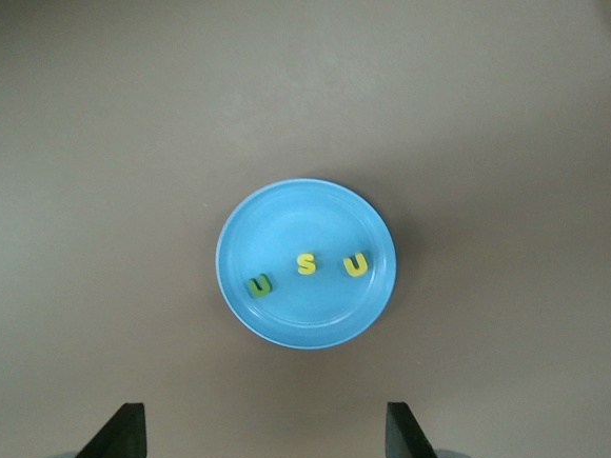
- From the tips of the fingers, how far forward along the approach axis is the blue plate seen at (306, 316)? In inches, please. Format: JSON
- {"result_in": 12.5}
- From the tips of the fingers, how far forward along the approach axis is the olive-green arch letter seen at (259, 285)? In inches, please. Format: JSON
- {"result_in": 12.5}
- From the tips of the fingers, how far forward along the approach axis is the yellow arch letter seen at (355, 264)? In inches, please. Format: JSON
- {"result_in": 11.8}
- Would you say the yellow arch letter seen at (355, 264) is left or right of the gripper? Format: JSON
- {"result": "right"}
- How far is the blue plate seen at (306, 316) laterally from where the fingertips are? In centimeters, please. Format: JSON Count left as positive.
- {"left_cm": -2.5}
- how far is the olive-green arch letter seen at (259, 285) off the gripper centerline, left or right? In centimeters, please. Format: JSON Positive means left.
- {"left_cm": 2.9}
